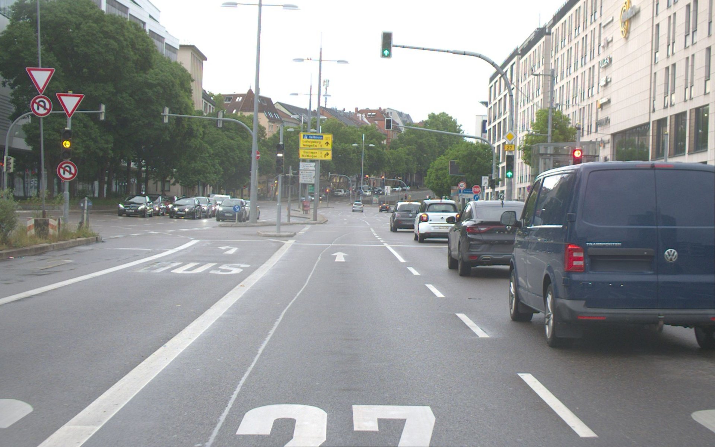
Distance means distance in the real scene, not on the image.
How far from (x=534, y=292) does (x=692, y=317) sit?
10.9 ft

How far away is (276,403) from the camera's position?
31.8 ft

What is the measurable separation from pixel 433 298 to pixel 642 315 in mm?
8437

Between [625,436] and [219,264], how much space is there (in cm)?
2280

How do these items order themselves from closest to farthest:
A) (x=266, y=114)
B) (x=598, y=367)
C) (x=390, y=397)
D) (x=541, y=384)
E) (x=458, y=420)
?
1. (x=458, y=420)
2. (x=390, y=397)
3. (x=541, y=384)
4. (x=598, y=367)
5. (x=266, y=114)

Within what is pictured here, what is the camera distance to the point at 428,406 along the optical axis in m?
9.66

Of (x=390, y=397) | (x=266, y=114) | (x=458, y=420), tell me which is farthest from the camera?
(x=266, y=114)

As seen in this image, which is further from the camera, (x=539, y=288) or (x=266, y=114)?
(x=266, y=114)

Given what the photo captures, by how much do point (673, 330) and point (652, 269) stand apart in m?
0.62

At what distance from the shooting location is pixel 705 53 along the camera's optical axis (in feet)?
247

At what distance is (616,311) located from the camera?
41.1 feet

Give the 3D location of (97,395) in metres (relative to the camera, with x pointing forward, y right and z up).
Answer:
(10.07, -2.03, -1.38)

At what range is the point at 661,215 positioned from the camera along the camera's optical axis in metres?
12.6

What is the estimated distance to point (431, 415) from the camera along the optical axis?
9.29 m

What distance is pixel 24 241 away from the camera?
31.8m

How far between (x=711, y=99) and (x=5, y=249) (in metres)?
53.1

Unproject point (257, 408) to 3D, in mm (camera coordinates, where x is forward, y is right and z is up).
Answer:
(9534, -728, -1408)

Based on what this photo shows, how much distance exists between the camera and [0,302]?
60.0ft

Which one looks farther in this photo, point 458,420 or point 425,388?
point 425,388

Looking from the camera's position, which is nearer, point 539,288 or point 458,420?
point 458,420

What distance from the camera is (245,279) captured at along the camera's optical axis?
82.5 feet

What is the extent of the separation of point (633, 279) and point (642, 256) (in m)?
0.24

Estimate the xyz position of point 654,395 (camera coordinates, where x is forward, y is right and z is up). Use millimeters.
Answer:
(10384, 2436, -1428)
